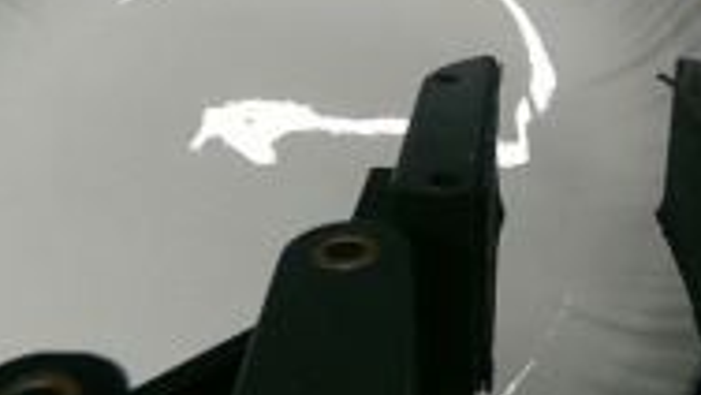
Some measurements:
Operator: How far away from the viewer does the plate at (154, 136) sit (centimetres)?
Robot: 18.7 centimetres
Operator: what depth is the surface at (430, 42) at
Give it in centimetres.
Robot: 17.4 centimetres
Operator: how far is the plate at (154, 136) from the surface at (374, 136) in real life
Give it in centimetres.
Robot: 4.9 centimetres
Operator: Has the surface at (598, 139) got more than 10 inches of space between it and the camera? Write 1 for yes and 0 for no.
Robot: 0
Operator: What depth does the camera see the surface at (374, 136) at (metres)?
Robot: 0.173 metres
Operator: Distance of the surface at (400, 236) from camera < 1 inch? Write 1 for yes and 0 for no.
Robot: 0
